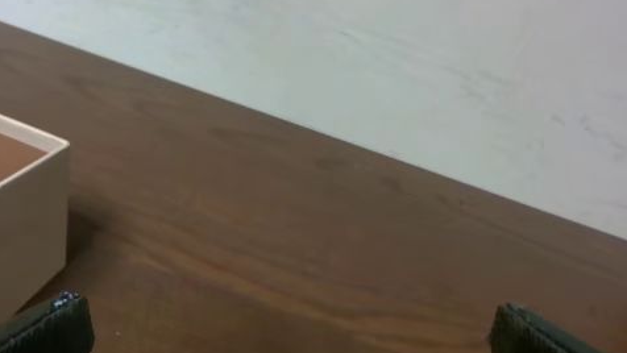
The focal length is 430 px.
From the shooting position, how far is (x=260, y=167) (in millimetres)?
486

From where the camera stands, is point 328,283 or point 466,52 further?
point 466,52

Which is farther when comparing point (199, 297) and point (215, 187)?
point (215, 187)

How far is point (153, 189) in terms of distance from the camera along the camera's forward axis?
39.0 cm

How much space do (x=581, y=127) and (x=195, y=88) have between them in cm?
52.5

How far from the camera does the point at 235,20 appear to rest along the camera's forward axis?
1.840 feet

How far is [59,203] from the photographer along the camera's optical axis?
0.251 meters

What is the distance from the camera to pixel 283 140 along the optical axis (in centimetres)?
56.3

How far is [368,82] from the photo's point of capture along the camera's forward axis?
580mm

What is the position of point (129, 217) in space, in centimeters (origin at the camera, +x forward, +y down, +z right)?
(34.8, 3.5, -15.4)

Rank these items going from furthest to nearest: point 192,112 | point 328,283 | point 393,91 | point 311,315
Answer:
1. point 393,91
2. point 192,112
3. point 328,283
4. point 311,315

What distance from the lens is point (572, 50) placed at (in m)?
0.537

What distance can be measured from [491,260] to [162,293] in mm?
353

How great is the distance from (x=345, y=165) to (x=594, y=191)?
0.358 meters

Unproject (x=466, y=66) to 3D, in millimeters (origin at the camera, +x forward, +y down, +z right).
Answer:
(558, -141, 195)

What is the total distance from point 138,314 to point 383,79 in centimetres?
42.7

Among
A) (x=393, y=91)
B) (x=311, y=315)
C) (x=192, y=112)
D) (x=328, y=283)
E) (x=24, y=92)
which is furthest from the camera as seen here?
(x=393, y=91)

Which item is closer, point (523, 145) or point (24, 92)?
point (24, 92)

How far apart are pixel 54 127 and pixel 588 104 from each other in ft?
2.077

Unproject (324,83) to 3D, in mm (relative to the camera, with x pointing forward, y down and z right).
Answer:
(587, -127, 14)

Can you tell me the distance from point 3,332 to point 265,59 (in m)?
0.542

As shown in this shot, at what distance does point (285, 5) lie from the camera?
54.6 cm

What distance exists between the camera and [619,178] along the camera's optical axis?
1.985 feet
